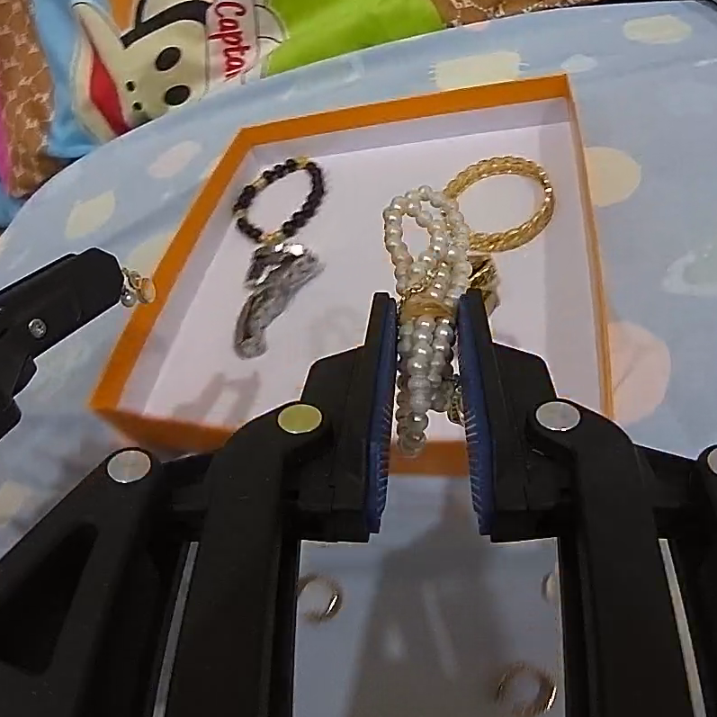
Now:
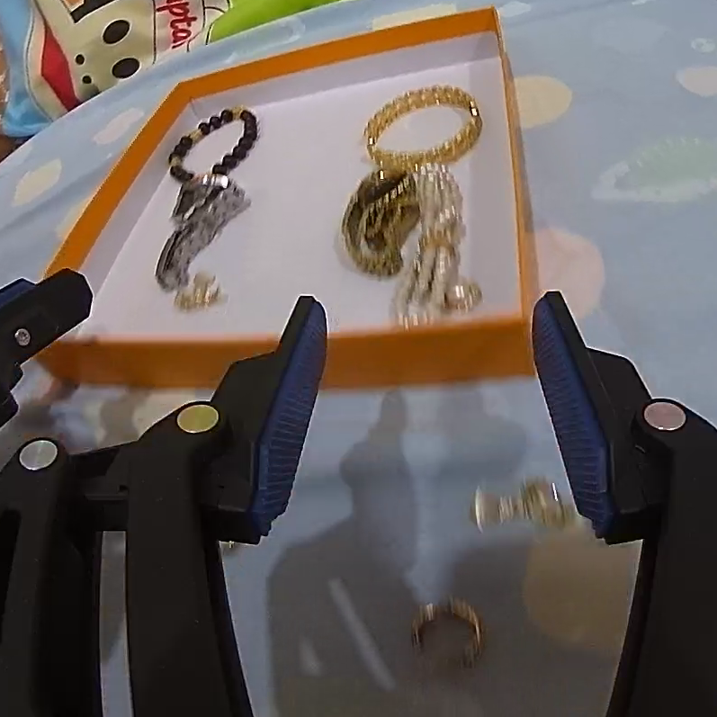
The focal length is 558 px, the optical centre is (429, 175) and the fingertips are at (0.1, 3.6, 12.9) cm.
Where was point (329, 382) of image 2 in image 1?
[402, 467]
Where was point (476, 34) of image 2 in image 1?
[547, 100]
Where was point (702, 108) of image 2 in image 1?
out of view
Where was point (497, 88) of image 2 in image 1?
[568, 157]
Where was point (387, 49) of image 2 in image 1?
[457, 109]
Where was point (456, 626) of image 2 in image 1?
[530, 682]
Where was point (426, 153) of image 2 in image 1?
[504, 234]
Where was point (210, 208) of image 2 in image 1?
[284, 275]
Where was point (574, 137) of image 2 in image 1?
[644, 219]
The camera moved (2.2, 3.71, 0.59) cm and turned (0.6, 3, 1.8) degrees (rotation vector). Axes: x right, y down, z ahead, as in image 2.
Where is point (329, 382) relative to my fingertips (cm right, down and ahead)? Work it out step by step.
Match in image 1: (402, 467)
Lens distortion: too large to triangulate
Depth: about 16.3 cm
Right of the camera: about -3.1 cm
Down from the camera: about 6.5 cm
Offset = (right, down, depth) - fingertips = (-3.1, 6.5, 16.3) - (0.1, 3.6, 12.9) = (-3.2, 2.9, 3.4) cm
If I closed now, would that point be between the fingertips? no
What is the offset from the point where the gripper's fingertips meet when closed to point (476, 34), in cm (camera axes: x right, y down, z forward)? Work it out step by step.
Match in image 1: (547, 100)
Lens distortion: small
Corrected for the turn = (547, 100) rotated by (-0.6, -3, -1.8) degrees = (514, 103)
Disparity in y = 103 - 34 = 69 px
Pixels from centre = 103 - 175 = -72 px
Depth = (focal length * move down - pixels from centre * move ahead) / disparity = (558 * 3.71 - (-72) * 0.59) / 69 = (2070.18 - (-42.48)) / 69 = 2112.66 / 69 = 30.6 cm
Right of the camera: about 2.6 cm
Down from the camera: about -7.9 cm
Offset = (right, down, depth) - fingertips = (2.6, -7.9, 30.6) - (0.1, 3.6, 12.9) = (2.5, -11.5, 17.7) cm
If I closed now, would that point be between the fingertips? no
